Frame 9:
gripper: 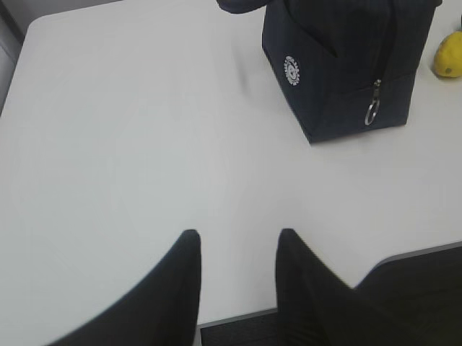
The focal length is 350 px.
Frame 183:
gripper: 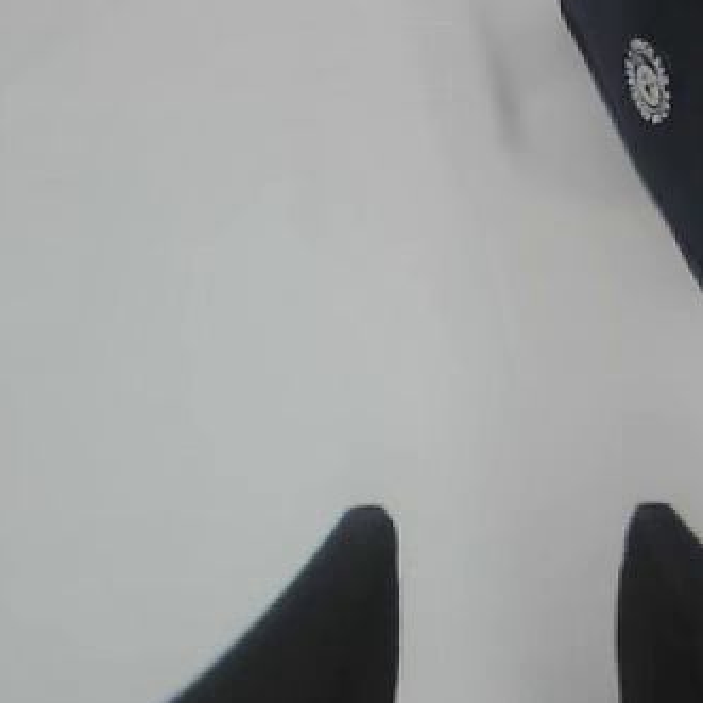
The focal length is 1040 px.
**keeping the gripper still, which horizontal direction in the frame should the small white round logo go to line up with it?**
left

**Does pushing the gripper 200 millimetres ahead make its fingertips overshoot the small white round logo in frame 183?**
no

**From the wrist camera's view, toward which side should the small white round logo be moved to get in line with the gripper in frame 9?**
left

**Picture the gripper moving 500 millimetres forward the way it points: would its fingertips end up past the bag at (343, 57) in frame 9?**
yes

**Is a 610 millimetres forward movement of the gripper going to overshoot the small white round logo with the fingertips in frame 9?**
yes

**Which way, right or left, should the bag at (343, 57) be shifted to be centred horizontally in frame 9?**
left

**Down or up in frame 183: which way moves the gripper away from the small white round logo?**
down

